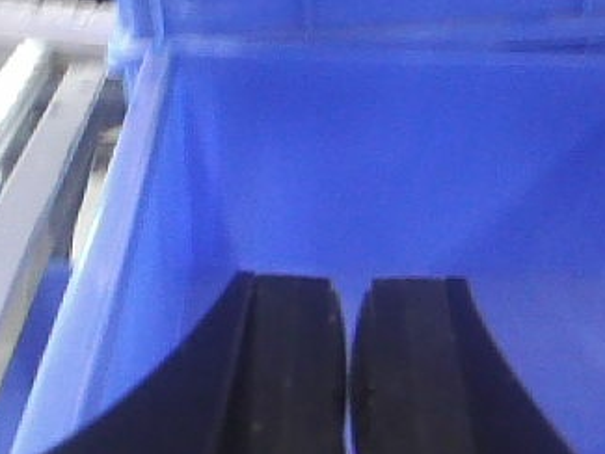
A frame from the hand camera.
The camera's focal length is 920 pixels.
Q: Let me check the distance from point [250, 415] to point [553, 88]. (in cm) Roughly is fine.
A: 54 centimeters
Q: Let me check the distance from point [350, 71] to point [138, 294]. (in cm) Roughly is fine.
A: 25 centimeters
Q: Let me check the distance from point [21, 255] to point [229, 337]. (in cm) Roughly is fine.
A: 53 centimeters
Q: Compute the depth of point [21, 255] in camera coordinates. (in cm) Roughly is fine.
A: 61 centimeters
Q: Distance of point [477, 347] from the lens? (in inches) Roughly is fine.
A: 4 inches
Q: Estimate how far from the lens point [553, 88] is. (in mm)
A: 596 millimeters
